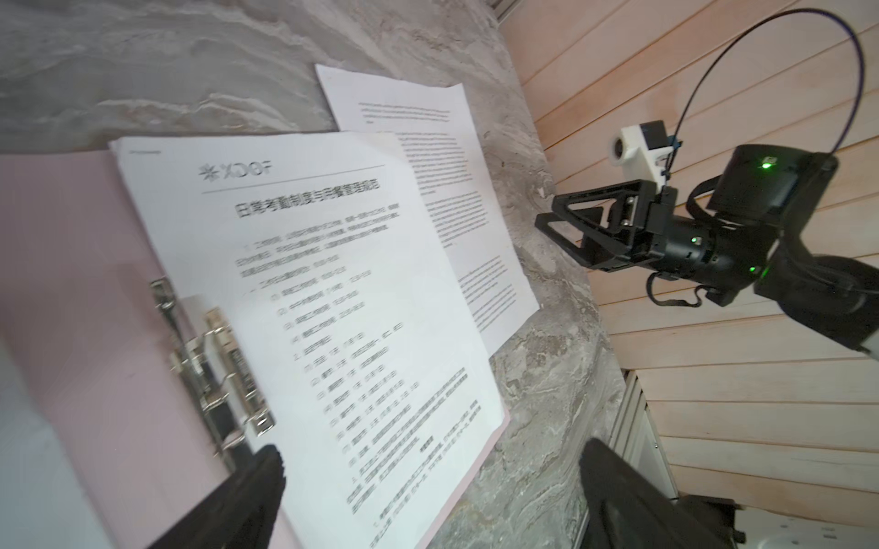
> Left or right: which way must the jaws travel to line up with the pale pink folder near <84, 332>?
left
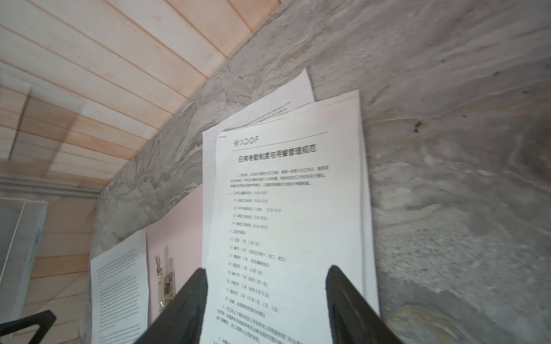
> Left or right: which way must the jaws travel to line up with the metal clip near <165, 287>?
left
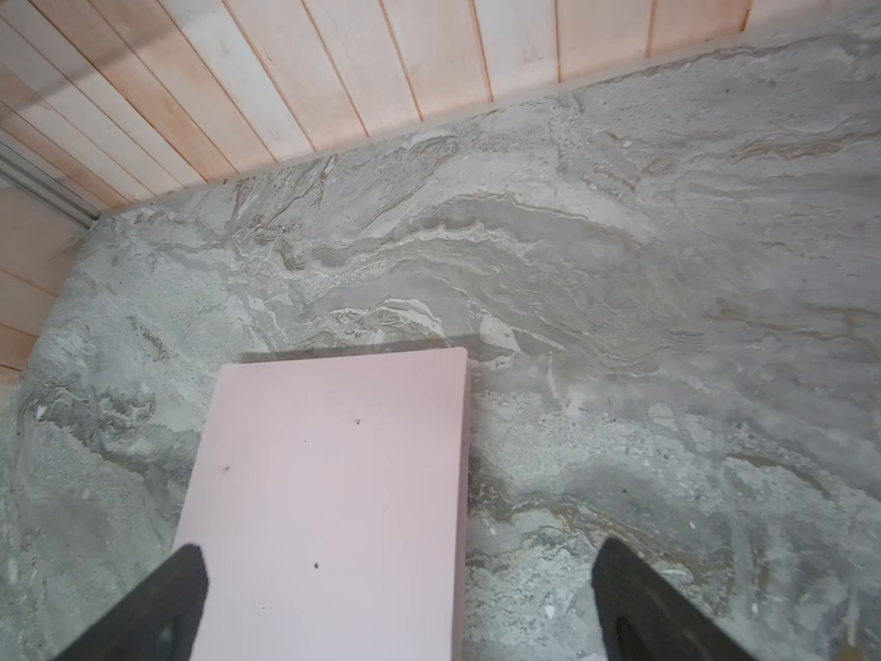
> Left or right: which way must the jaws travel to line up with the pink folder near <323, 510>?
left
